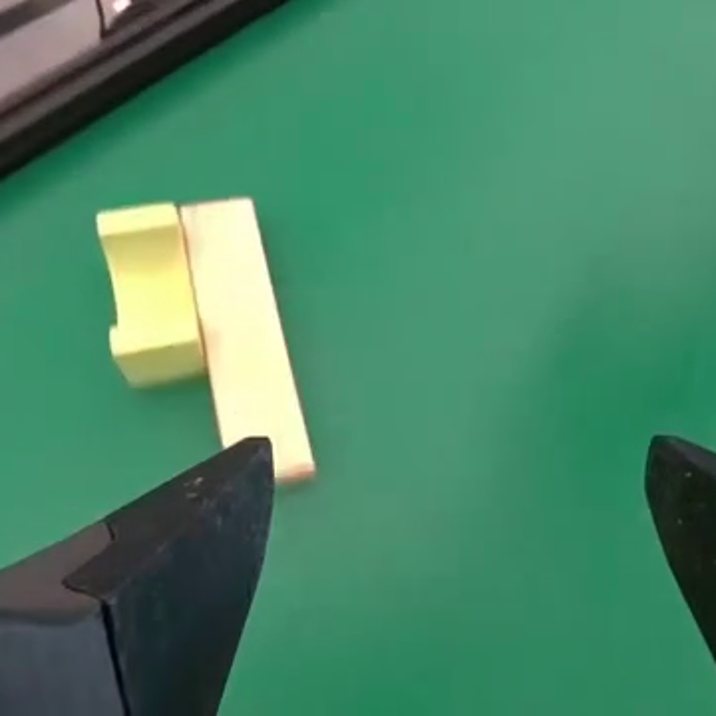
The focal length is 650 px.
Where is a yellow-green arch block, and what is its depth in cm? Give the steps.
Position in the image: (144, 295)
Edges: (135, 208), (162, 383)
Size in pixels = sqrt((162 - 135)^2 + (383 - 208)^2) = 177 px
Actual size ≈ 6.6 cm
Distance = focal length * actual size / size in pixels = 650 * 6.6 / 177 = 24.2 cm
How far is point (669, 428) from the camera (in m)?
0.27
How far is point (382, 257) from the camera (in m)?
0.28
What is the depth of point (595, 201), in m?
0.31
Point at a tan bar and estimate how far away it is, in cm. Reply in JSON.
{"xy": [243, 333], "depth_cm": 24.3}
